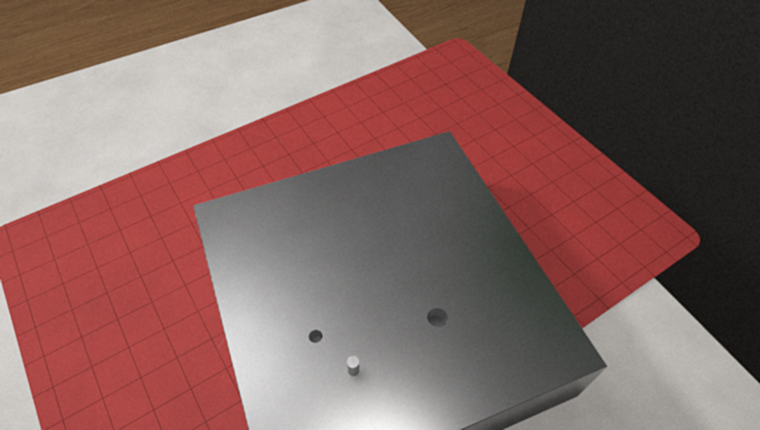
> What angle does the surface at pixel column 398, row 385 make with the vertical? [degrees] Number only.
90
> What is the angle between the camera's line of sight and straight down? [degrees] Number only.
36
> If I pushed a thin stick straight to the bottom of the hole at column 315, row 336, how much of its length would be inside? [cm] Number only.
0.9
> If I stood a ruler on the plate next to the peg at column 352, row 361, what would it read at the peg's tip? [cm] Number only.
1.4
